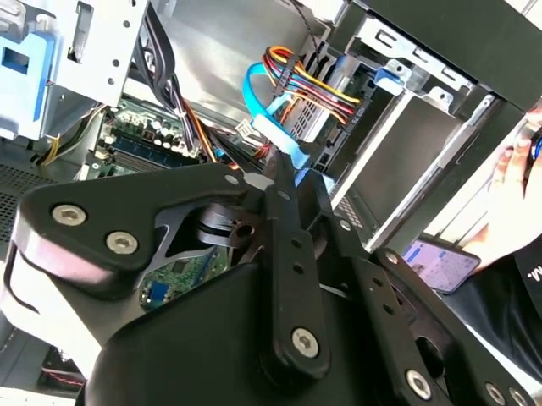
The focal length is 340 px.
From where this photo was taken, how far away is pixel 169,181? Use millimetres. Around 95 mm.
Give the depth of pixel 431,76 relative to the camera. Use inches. Maybe 8.0 in.
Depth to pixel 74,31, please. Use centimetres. I'd say 16.2 cm.
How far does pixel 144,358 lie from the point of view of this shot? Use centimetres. Looks like 5.5 cm.
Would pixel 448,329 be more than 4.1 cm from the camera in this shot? yes
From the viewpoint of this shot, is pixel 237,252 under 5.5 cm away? no
